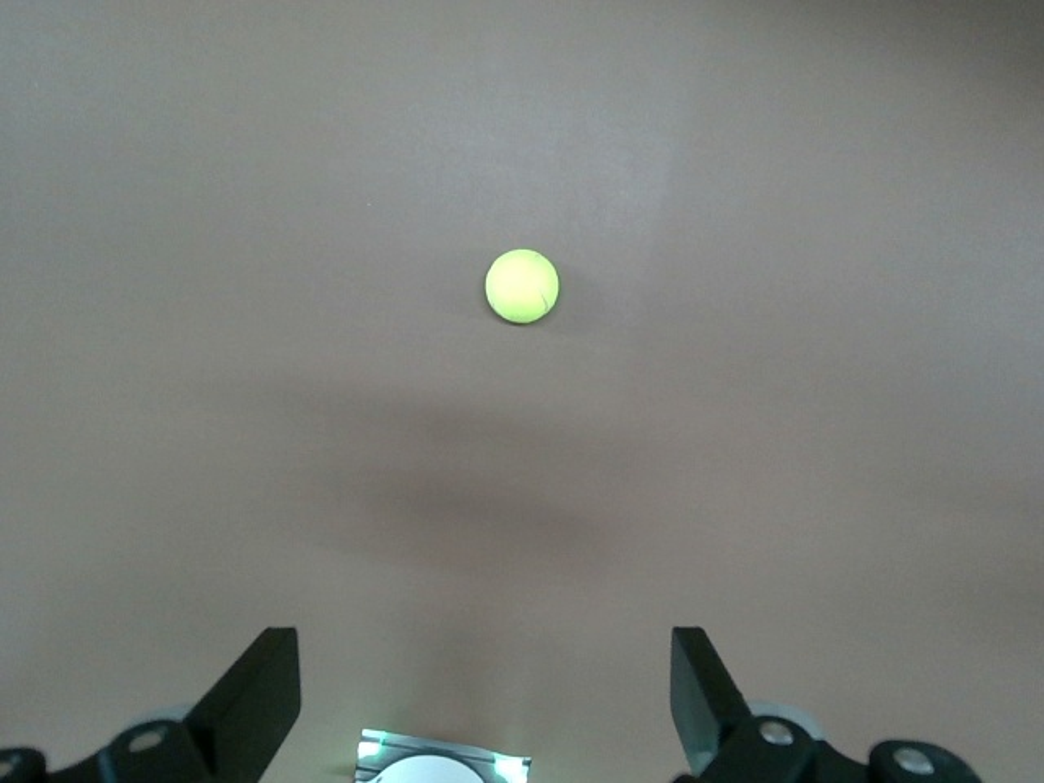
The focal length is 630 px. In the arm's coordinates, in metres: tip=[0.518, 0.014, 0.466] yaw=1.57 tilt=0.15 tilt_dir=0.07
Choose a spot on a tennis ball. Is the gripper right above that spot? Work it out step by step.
Tennis ball: at (522, 287)
Where the gripper would land: (510, 348)
Offset right in the image ~ 0.014 m
Offset up in the image ~ 0.062 m
Image right, in the arm's axes = (cos(yaw), sin(yaw)) = (cos(1.57), sin(1.57)) = (0.001, 1.000)
Image up, in the arm's axes = (-sin(yaw), cos(yaw)) = (-1.000, 0.001)
Move = offset right * image right + offset up * image up = 0.014 * (0.001, 1.000) + 0.062 * (-1.000, 0.001) = (-0.062, 0.014) m
Goal = tip + move = (0.518, 0.014) + (-0.062, 0.014) = (0.456, 0.028) m
Length of the move = sqrt((-0.062)**2 + 0.014**2) = 0.064 m
Lined up (within 0.02 m)? 0.064 >= 0.02, so no
